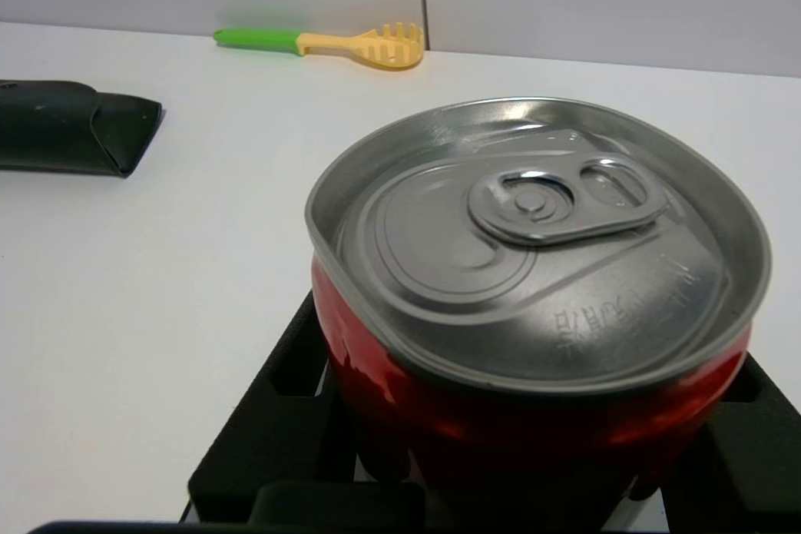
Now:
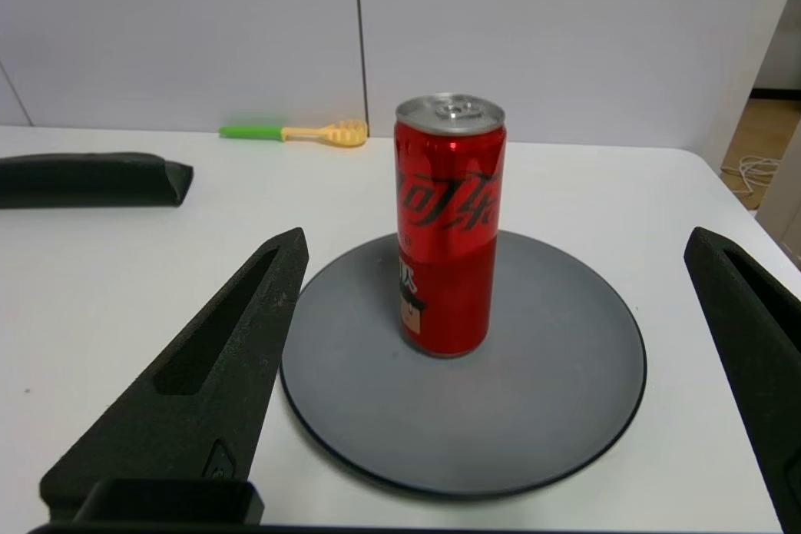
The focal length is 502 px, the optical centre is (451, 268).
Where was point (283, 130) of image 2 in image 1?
[301, 38]
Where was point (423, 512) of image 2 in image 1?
out of view
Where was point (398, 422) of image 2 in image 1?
out of view
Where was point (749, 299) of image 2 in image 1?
on the gripper
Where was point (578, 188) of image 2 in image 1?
[760, 172]
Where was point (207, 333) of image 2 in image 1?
on the gripper
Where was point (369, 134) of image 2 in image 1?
[429, 47]
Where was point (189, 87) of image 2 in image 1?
out of view
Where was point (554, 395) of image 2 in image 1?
out of view
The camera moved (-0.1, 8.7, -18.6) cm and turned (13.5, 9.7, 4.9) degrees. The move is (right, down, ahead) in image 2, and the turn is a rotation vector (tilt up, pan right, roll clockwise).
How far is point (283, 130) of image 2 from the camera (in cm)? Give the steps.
Same point in image 1: (301, 38)
Lens distortion: small
Corrected for the turn = (301, 38) rotated by (-13.5, -9.7, -4.9) degrees = (203, 176)
Disparity in x = 203 - 283 = -80 px
Pixels from centre = 203 - 451 = -248 px
Depth = (focal length · move right - pixels from centre · move ahead) / disparity = (502 · (-0.1) - (-248) · (-18.6)) / (-80) = (-50.2 - 4612.8) / (-80) = -4663 / (-80) = 58.3 cm
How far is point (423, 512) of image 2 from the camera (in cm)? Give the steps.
Same point in image 1: out of view, so can't triangulate
Depth ≈ 24.2 cm
